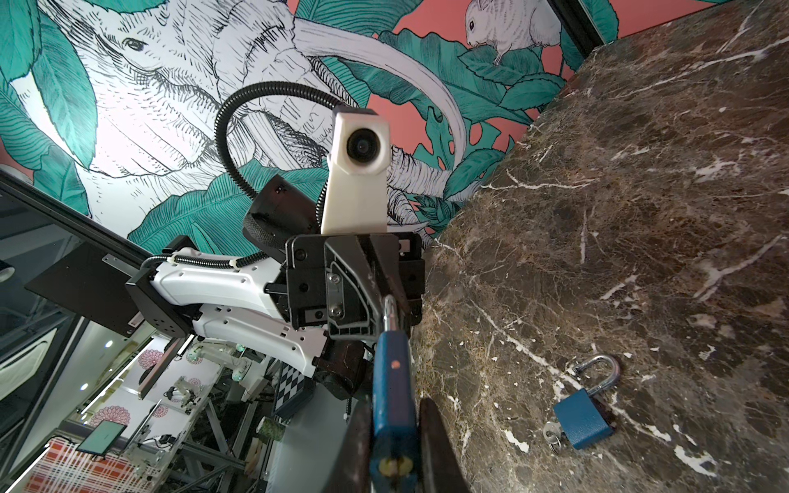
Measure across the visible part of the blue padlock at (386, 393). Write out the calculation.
True size: about 1.2 cm
Endpoints: (372, 393), (413, 393)
Apparent size = 413 - 372 = 41 px
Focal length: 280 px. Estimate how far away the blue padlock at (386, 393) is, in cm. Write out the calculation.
Depth = focal length * true size / apparent size = 280 * 1.2 / 41 = 8.2 cm
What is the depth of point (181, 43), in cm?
53.6
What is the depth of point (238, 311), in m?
0.420
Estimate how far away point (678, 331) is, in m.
0.235
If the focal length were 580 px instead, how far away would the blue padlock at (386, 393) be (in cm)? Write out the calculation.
Depth = focal length * true size / apparent size = 580 * 1.2 / 41 = 17.0 cm
